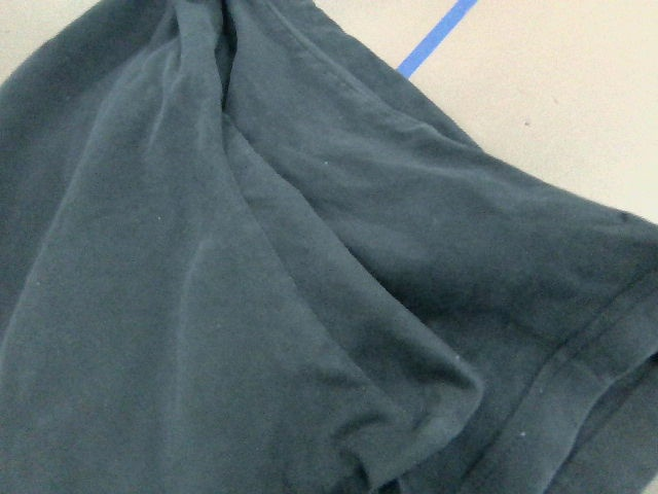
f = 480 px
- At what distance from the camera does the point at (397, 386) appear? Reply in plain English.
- The point at (397, 386) appears at a camera distance of 170mm.
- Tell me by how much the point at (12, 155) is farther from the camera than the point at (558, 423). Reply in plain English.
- Relative to the point at (558, 423), the point at (12, 155) is further back by 68mm.
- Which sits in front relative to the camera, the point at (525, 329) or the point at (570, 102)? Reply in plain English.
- Of the point at (525, 329) and the point at (570, 102), the camera is closer to the point at (525, 329).
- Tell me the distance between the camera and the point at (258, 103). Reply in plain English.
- Seen from the camera, the point at (258, 103) lies at a depth of 246mm.
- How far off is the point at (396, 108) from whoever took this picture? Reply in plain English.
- From where the picture was taken, the point at (396, 108) is about 252mm away.
